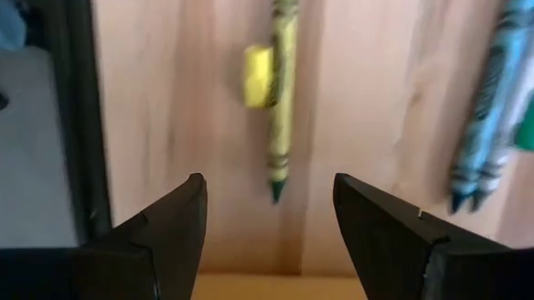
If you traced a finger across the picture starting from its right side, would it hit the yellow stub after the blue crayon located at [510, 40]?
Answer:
yes
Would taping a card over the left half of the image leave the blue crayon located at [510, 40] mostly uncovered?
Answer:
yes
